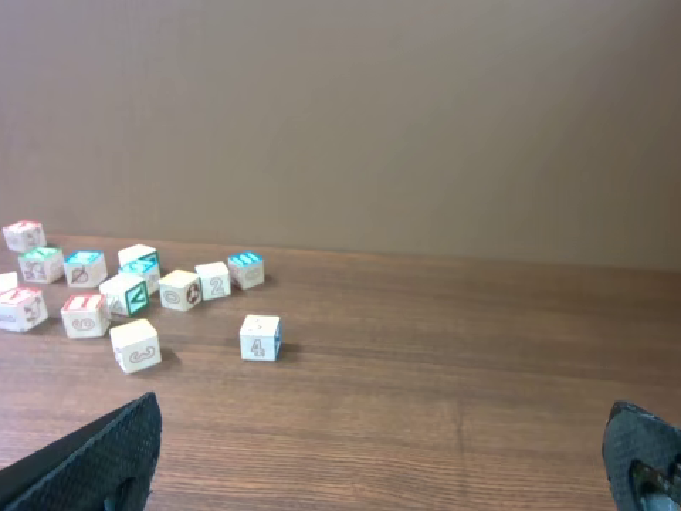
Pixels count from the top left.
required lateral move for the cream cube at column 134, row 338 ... Left
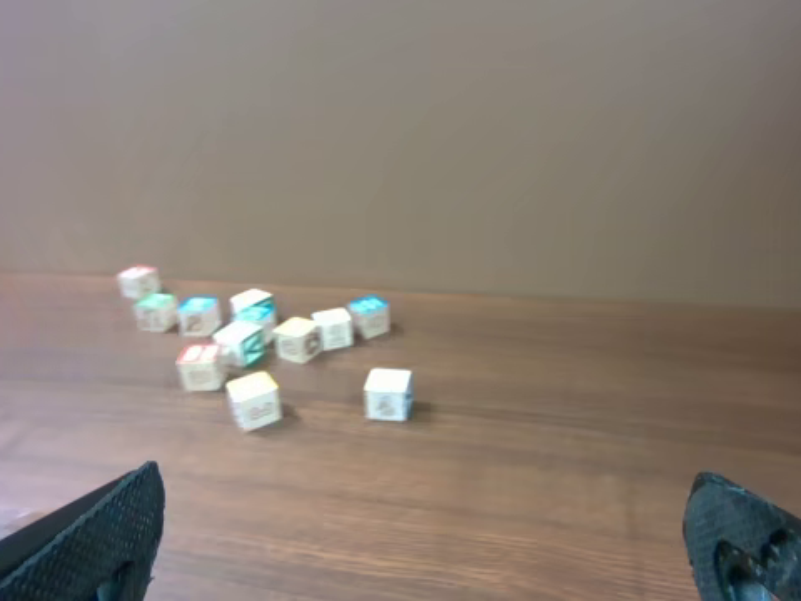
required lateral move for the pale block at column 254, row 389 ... Left
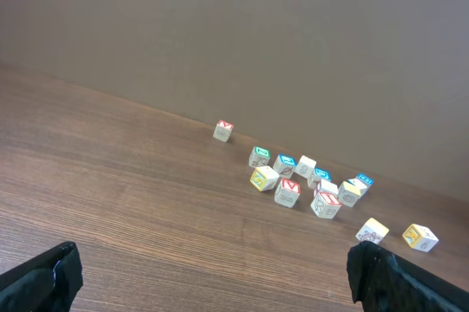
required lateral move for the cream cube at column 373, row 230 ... Right
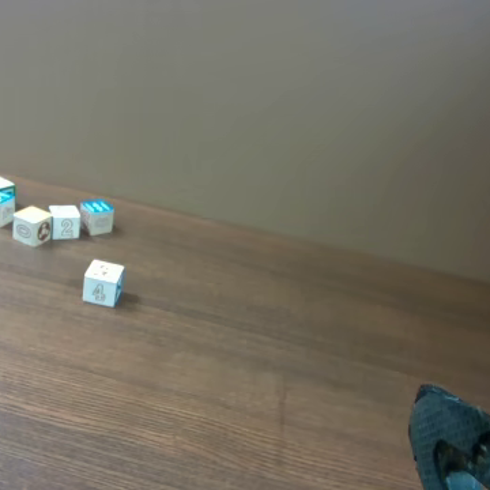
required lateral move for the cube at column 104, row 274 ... Left
